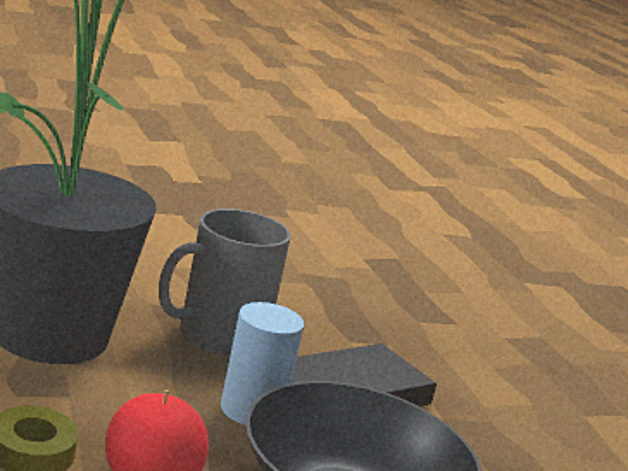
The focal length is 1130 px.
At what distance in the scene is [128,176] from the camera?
140.8 cm

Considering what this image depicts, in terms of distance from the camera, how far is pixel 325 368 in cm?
100.3

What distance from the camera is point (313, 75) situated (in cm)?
212.7

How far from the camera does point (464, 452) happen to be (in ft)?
2.873

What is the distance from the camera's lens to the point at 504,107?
2.180 metres

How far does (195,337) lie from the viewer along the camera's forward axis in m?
1.032

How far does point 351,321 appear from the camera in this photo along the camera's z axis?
1.155 metres
